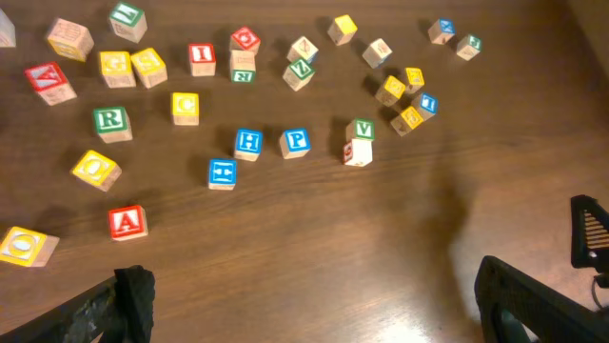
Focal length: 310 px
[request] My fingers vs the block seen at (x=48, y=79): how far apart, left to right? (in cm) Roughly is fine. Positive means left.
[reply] 28
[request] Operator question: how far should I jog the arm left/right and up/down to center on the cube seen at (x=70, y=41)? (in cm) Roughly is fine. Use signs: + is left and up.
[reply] [27, 5]
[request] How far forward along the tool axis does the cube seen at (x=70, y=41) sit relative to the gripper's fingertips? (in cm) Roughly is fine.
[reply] 31
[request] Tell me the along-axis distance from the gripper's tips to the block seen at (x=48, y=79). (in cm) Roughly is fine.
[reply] 27
